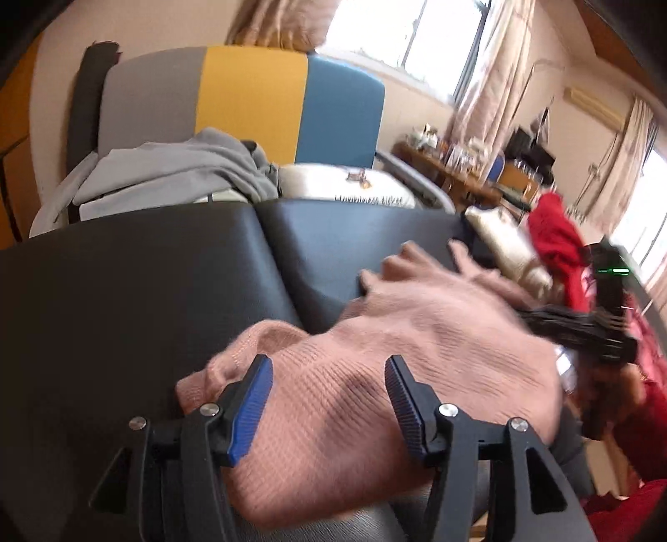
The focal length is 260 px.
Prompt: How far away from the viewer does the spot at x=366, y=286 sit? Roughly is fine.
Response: 33 cm

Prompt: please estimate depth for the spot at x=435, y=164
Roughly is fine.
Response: 120 cm

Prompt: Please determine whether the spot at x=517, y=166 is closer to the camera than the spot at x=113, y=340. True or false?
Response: False

